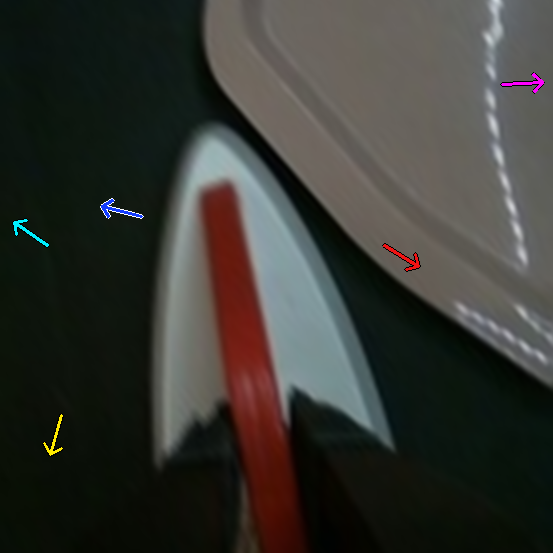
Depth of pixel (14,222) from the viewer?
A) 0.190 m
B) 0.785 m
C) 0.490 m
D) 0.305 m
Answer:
A)
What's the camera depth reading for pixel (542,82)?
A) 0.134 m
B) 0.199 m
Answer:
B)
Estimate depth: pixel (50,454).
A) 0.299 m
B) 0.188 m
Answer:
B)
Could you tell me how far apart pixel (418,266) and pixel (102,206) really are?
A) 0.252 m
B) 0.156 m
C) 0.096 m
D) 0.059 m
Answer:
C)
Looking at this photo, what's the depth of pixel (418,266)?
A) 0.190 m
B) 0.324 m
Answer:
A)
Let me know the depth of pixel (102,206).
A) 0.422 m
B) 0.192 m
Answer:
B)
